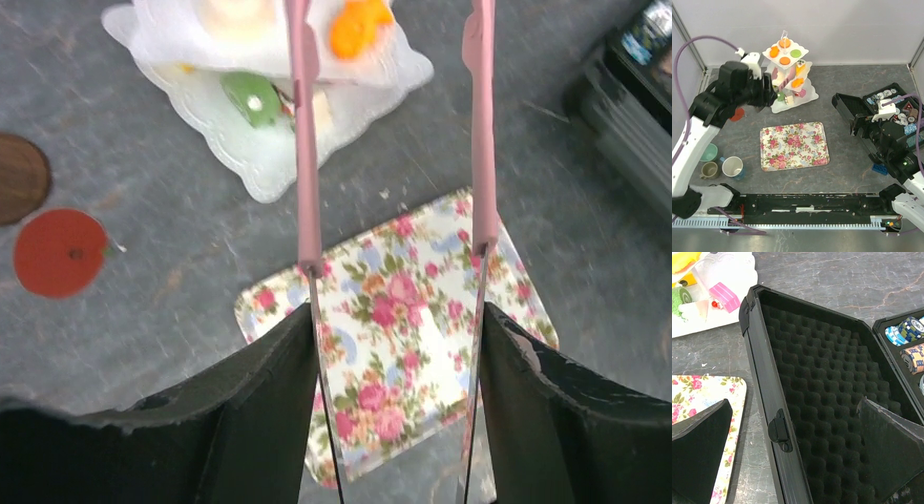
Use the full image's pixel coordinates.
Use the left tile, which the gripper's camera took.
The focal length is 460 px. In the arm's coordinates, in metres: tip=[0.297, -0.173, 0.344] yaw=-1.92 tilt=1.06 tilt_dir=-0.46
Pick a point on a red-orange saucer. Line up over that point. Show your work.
Red-orange saucer: pixel (60, 252)
Where the gripper would land: (337, 322)
Offset right in the picture ≈ -0.261 m
Offset up in the picture ≈ 0.066 m
Picture right, in the arm's axes = (cos(yaw), sin(yaw)) = (cos(-1.92), sin(-1.92)) = (-0.342, -0.940)
Picture up, in the arm's axes = (-sin(yaw), cos(yaw)) = (0.940, -0.342)
Move = offset right * picture right + offset up * picture up = -0.261 * (-0.342, -0.940) + 0.066 * (0.940, -0.342) = (0.151, 0.223) m
New position = tip + move = (0.297, -0.173) + (0.151, 0.223) = (0.448, 0.050) m
Distance to move = sqrt(0.151^2 + 0.223^2) = 0.269 m
Lined up to begin with (within 0.02 m)? 0.269 >= 0.02, so no
